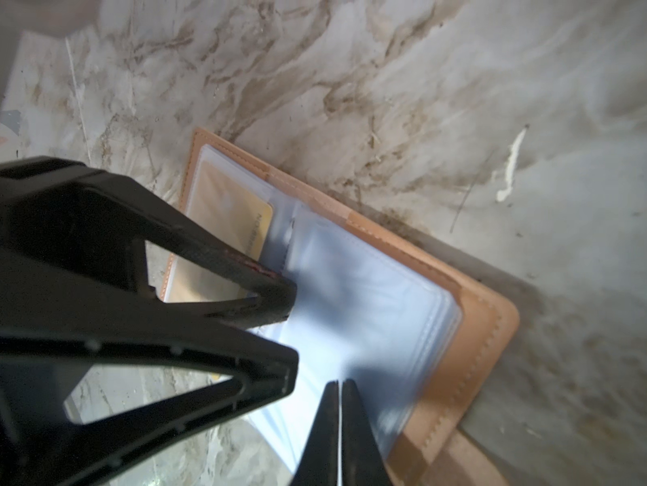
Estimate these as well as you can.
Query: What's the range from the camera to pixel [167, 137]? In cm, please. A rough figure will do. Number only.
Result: 18
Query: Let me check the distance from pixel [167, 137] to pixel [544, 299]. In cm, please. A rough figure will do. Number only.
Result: 21
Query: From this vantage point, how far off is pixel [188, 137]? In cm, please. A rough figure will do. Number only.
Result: 17
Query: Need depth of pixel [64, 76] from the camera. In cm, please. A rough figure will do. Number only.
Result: 30
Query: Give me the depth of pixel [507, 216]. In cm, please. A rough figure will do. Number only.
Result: 7
